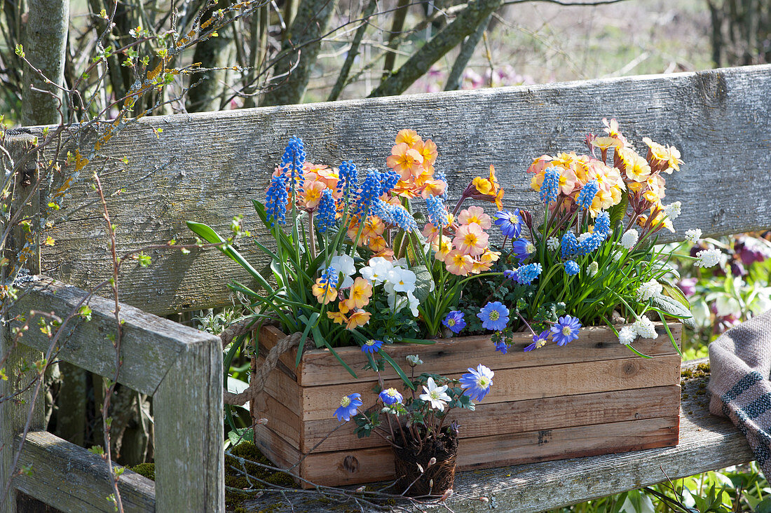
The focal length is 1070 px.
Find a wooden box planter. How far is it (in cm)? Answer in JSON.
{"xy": [501, 426], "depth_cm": 140.0}
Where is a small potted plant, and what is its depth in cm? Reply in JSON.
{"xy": [419, 423], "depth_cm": 132.7}
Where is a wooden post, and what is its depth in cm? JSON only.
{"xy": [191, 434], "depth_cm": 114.8}
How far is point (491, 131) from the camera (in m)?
1.71
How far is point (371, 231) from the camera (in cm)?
136.7
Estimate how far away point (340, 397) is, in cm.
131.7
